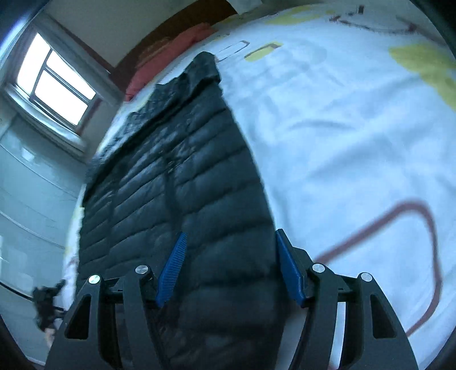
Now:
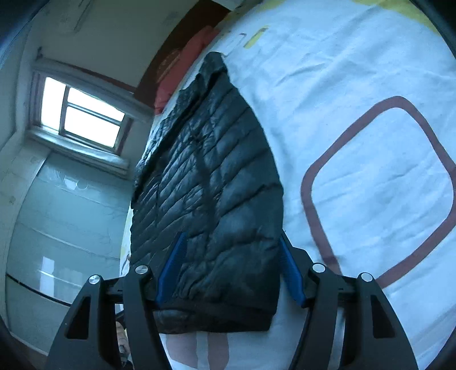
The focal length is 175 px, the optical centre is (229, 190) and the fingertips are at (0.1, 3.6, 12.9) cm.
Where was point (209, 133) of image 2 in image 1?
[185, 156]
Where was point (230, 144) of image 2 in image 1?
[215, 187]
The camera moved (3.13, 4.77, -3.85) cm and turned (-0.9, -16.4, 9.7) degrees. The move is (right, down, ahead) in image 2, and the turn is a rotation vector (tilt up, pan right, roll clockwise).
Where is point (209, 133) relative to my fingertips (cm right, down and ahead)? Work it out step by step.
Same point in image 1: (185, 156)
Lens distortion: too large to triangulate
Depth by eye ≈ 24.5 cm
Right of the camera ≈ -3.0 cm
Down from the camera ≈ -8.4 cm
From the fingertips = (right, down, depth) - fingertips = (-3.0, -8.4, 24.5) - (0.1, 3.6, 12.9) = (-3.1, -12.0, 11.6) cm
Would closing now pinch that exact spot? no
